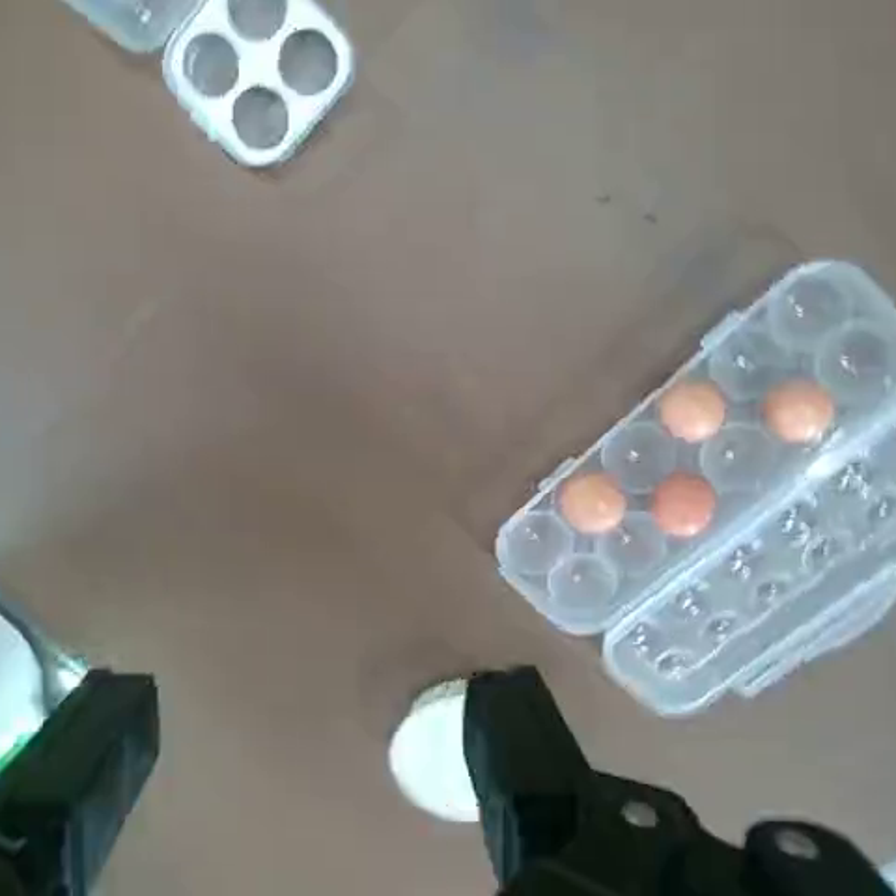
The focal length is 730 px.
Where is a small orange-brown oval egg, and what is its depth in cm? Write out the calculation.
Location: (682, 503)
Edge pixels: (675, 536), (690, 475)
Size in the image = √((690 - 675)² + (536 - 475)²) = 63 px
Real size ≈ 4.4 cm
Depth = focal length · real size / size in the image = 730 · 4.4 / 63 = 51.0 cm
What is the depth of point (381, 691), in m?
0.620
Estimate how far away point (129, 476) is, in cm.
59.4
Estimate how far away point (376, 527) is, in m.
0.578
